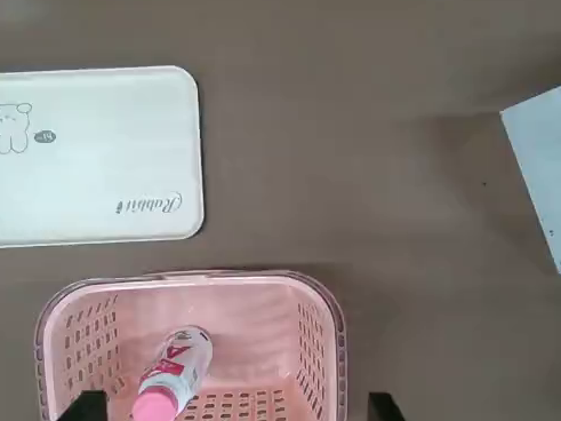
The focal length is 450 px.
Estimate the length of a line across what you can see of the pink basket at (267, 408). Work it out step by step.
Real span ≈ 29.6 cm
Edges: (38, 379), (345, 364)
Span in the image = √((345 - 38)² + (379 - 364)²) = 307 px
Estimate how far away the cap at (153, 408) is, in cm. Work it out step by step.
Real span ≈ 3.8 cm
Edges: (135, 402), (175, 416)
Span in the image = √((175 - 135)² + (416 - 402)²) = 42 px
Depth = focal length × real span / span in the image = 450 × 3.8 / 42 = 40.7 cm
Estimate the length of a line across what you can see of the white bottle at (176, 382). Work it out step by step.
Real span ≈ 5.3 cm
Edges: (151, 365), (193, 394)
Span in the image = √((193 - 151)² + (394 - 365)²) = 51 px
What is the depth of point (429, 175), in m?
0.588
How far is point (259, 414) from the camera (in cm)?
52.9
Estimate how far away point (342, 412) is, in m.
0.434
